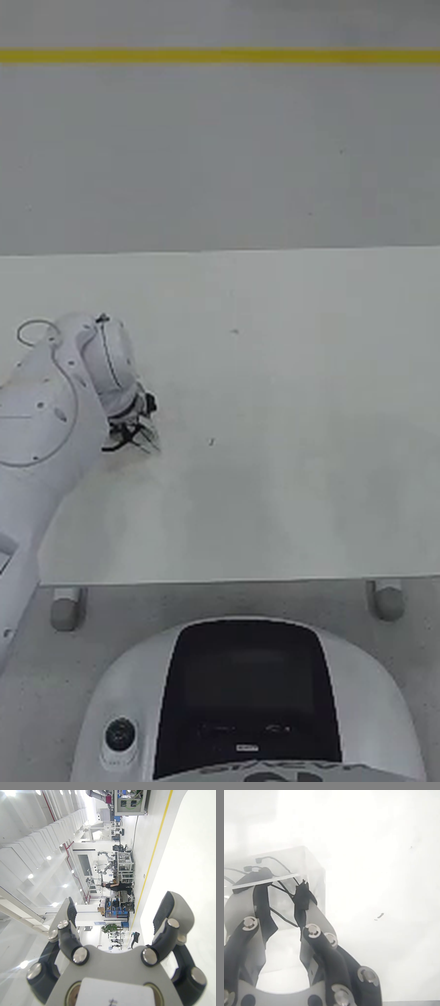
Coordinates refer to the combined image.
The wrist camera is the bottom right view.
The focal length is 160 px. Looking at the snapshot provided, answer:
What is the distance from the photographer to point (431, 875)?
0.189 meters

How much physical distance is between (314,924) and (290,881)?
0.175 ft

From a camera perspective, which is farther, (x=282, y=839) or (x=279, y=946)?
(x=279, y=946)

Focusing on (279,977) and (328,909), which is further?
(279,977)

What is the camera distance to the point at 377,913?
199mm

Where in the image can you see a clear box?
[313, 862]

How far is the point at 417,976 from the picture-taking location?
0.329 m

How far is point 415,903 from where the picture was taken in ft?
0.682

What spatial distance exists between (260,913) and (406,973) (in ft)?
0.957

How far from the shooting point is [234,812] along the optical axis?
0.090 metres

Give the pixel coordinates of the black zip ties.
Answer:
(259,860)

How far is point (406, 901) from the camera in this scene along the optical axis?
0.200 meters

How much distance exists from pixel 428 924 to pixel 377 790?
0.180 meters

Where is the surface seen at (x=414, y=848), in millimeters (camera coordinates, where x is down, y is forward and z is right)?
(-44, 162, 67)

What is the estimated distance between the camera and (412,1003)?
8.101ft

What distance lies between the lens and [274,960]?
19.4 cm

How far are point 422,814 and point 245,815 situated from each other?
13.4 cm

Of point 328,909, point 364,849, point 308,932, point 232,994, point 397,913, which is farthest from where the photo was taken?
point 397,913

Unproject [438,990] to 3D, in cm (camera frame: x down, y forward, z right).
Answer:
(18.1, 39.3, 19.4)
